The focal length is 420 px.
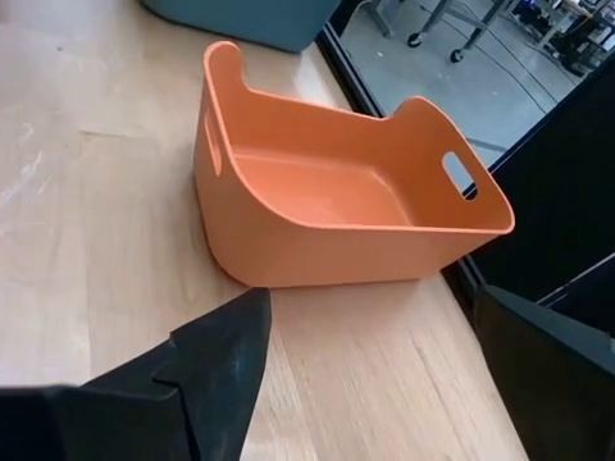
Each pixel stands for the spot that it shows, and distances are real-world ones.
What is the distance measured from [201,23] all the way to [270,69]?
0.07 m

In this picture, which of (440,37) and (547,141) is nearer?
(547,141)

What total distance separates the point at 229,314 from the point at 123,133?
23.2cm

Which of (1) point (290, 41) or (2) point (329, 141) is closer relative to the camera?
(2) point (329, 141)

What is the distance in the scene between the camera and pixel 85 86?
29.0cm

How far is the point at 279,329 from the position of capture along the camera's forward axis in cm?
23.7

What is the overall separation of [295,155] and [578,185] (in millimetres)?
1136

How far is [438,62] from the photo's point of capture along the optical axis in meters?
3.51

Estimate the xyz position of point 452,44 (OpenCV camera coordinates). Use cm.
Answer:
(143.3, -183.5, 398.1)

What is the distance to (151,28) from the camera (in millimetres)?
368

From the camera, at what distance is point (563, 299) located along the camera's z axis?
113.4 cm

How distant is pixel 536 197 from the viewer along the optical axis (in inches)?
49.41

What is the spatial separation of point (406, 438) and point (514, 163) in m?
1.34

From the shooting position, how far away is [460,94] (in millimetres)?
3248

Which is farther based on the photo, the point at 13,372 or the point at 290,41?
the point at 290,41

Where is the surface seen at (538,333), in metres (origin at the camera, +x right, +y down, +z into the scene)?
(0.044, 0.020, 0.075)

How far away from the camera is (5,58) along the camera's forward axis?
0.27 metres

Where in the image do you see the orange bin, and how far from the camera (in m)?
(345, 192), 0.338 m
